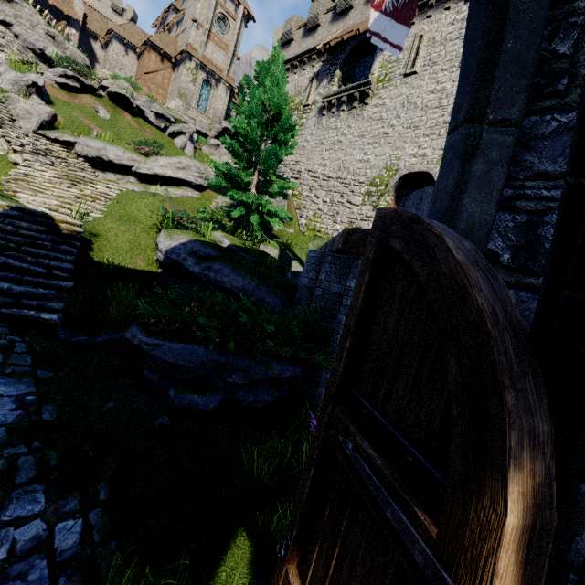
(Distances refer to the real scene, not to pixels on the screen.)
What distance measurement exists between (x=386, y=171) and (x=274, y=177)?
765 centimetres

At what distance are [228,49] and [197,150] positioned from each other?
15.9 metres

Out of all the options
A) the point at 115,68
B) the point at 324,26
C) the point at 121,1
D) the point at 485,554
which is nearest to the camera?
the point at 485,554

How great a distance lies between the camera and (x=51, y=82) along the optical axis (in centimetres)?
2000

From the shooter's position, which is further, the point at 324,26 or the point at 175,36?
the point at 175,36

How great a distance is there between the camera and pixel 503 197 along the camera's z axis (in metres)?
2.11

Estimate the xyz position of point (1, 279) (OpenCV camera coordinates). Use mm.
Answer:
(-6057, -276, 6086)

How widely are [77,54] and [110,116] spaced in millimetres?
9897

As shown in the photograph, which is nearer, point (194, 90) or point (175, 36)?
point (194, 90)

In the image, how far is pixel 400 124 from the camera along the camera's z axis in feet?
56.0

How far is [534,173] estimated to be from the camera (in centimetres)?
199

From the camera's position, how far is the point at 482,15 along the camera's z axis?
1.95 meters

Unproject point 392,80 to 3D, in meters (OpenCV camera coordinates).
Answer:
(6.12, -12.93, 17.88)

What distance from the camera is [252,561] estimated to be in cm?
296

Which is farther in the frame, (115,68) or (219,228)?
(115,68)

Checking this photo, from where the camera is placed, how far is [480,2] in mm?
1970

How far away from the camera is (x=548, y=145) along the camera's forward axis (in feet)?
6.36

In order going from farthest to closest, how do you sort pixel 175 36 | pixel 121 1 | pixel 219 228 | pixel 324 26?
pixel 121 1, pixel 175 36, pixel 324 26, pixel 219 228

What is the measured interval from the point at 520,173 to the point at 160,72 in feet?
145

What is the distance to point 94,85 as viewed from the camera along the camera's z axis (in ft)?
70.9

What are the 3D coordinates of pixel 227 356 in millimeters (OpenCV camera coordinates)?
(-1252, 1217, 5602)

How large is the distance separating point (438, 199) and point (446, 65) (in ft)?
62.6

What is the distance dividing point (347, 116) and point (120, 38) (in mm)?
31864
